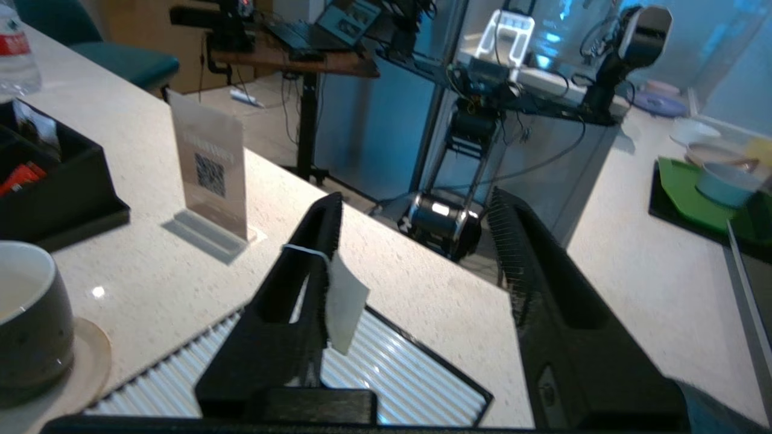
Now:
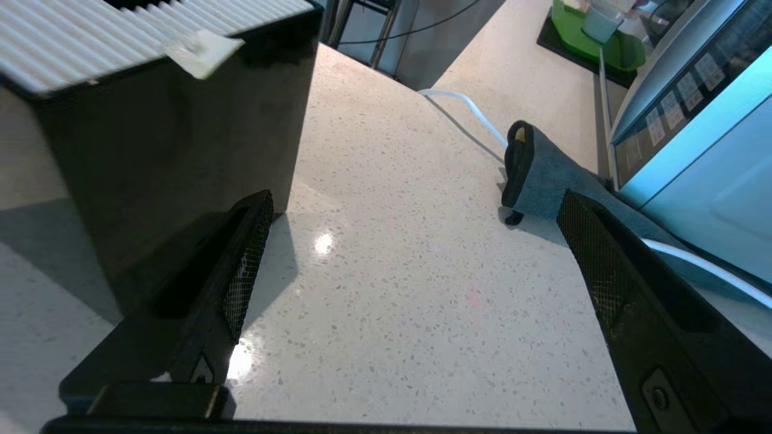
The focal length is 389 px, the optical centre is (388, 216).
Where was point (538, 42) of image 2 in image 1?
[649, 212]
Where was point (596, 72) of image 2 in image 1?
[727, 249]
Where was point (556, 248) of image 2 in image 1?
out of view
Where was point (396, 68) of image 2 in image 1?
[486, 200]
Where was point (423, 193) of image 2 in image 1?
out of view
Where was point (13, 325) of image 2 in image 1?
out of view
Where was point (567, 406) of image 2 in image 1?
out of view
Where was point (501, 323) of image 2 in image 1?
out of view
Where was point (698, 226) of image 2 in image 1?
out of view
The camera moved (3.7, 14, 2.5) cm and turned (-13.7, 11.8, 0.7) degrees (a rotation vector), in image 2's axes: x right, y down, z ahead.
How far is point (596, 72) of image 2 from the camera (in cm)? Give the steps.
Match in image 1: (727, 249)
Lens distortion: small
Without the rotation = (727, 249) rotated by (13.7, -11.8, -0.7) degrees = (608, 154)
Shift in y = 154 - 72 = 82 px
Pixels from centre = 154 - 216 = -62 px
Depth = (focal length * move down - pixels from centre * move ahead) / shift = (389 * 14 - (-62) * 2.5) / 82 = (5446 - (-155)) / 82 = 5601 / 82 = 68.3 cm
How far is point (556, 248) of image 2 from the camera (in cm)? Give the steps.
Match in image 1: out of view, so can't triangulate
Estimated depth: about 35.0 cm
